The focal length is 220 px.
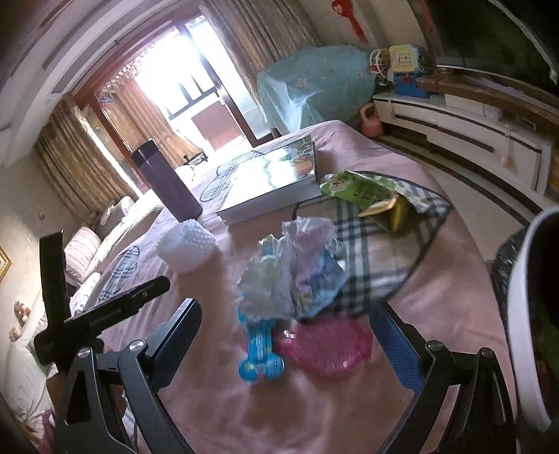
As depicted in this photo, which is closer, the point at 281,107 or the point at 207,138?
the point at 281,107

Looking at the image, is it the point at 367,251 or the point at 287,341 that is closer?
the point at 287,341

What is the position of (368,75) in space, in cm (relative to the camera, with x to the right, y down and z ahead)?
(58.2, -112.6, 106.6)

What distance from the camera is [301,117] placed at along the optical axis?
4.311 feet

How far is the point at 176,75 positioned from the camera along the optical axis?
2.39 metres

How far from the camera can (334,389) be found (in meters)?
0.12

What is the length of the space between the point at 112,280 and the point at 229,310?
0.46m

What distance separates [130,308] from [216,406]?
4.43 inches

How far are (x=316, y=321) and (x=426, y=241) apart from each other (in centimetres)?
11.6

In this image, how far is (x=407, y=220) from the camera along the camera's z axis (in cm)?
17.9

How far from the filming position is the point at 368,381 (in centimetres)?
11.3

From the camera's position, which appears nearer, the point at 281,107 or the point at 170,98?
the point at 281,107

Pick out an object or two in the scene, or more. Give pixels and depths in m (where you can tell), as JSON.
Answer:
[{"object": "green snack bag", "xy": [366, 195], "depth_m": 0.205}, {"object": "blue wrapper", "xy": [259, 349], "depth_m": 0.154}, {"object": "crumpled clear-and-blue wrapper", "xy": [297, 276]}, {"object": "dark liner", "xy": [543, 308]}]

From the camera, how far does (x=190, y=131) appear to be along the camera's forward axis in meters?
3.04

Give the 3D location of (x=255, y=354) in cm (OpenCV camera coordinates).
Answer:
(-2.2, 8.9, 15.0)

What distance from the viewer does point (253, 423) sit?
4.70 inches

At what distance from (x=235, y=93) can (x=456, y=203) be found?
224.0 centimetres

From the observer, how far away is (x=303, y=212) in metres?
0.27
